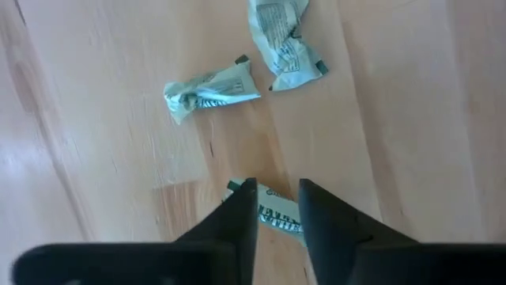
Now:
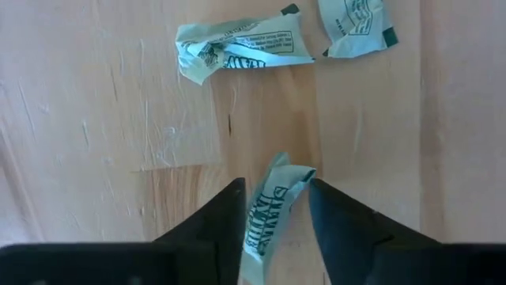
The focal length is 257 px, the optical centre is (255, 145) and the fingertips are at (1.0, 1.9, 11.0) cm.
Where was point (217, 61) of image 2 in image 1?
[191, 105]
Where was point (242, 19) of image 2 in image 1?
[206, 73]
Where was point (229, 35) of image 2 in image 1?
[197, 86]
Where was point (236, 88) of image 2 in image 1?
[212, 121]
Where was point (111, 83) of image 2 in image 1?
[127, 126]
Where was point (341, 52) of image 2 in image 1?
[282, 86]
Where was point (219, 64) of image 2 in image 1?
[192, 107]
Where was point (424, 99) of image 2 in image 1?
[363, 112]
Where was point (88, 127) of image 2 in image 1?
[115, 159]
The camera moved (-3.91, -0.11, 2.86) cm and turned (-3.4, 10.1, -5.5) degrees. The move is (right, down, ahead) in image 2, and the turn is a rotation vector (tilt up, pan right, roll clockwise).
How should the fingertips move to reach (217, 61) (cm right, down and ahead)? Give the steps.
Same point in image 1: (191, 105)
Lens distortion: small
Corrected for the turn = (191, 105) rotated by (3.4, -10.1, 5.5) degrees = (144, 77)
Parallax in x = 144 - 217 = -73 px
Pixels from centre = 144 - 255 = -111 px
Depth = (focal length × move right - pixels from centre × move ahead) / parallax = (257 × (-3.91) - (-111) × 2.86) / (-73) = (-1004.87 - (-317.46)) / (-73) = -687.41 / (-73) = 9.4 cm
Right of the camera = (x - centre x) × depth / focal length = (217 - 255) × 9.4 / 257 = -1.4 cm
Down from the camera = (y - centre y) × depth / focal length = (61 - 145) × 9.4 / 257 = -3.1 cm
From the fingertips = (right, down, depth) - fingertips = (-1.4, -3.1, 9.4) - (1.0, 1.9, 11.0) = (-2.4, -5.0, -1.6) cm
Between the fingers? no
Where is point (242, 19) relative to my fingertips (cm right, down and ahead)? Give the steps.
Same point in image 1: (206, 73)
Lens distortion: small
Corrected for the turn = (206, 73) rotated by (3.4, -10.1, 5.5) degrees = (164, 45)
Parallax in x = 164 - 242 = -78 px
Pixels from centre = 164 - 255 = -91 px
Depth = (focal length × move right - pixels from centre × move ahead) / parallax = (257 × (-3.91) - (-91) × 2.86) / (-78) = (-1004.87 - (-260.26)) / (-78) = -744.61 / (-78) = 9.5 cm
Right of the camera = (x - centre x) × depth / focal length = (242 - 255) × 9.5 / 257 = -0.5 cm
Down from the camera = (y - centre y) × depth / focal length = (19 - 145) × 9.5 / 257 = -4.7 cm
From the fingertips = (right, down, depth) - fingertips = (-0.5, -4.7, 9.5) - (1.0, 1.9, 11.0) = (-1.5, -6.6, -1.5) cm
Between the fingers? no
